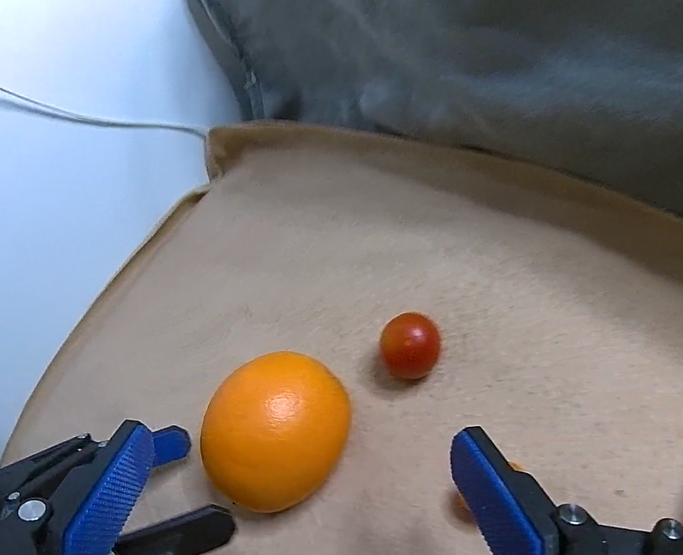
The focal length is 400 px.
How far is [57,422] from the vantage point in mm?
259

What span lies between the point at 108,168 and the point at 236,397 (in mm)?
245

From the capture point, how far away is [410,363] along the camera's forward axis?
0.178 metres

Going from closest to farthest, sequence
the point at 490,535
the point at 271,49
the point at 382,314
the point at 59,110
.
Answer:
1. the point at 490,535
2. the point at 382,314
3. the point at 59,110
4. the point at 271,49

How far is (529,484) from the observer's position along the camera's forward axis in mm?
77

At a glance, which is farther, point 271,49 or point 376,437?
point 271,49

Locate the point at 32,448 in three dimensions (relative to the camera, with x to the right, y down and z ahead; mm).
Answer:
(-272, 147, 254)

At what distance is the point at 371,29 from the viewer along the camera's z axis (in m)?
0.214

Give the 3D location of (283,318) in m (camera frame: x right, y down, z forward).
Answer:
(-0.034, 0.025, 0.240)

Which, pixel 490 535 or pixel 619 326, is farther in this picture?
pixel 619 326

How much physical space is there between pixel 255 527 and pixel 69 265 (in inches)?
10.35

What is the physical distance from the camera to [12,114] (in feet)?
0.683

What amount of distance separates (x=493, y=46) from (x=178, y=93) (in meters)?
0.265

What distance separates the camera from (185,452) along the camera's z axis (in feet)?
0.627

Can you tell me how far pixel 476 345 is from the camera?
0.616ft

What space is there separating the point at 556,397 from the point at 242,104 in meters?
0.351

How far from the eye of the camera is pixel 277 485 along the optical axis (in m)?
0.145

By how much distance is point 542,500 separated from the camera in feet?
0.234

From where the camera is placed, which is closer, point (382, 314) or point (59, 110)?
point (382, 314)

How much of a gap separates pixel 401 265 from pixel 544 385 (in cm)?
10.5

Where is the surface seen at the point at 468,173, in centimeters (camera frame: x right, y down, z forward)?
(8.2, -6.7, 24.4)

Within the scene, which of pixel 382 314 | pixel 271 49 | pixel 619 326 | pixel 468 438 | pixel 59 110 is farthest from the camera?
pixel 271 49

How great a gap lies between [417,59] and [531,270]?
0.132 m
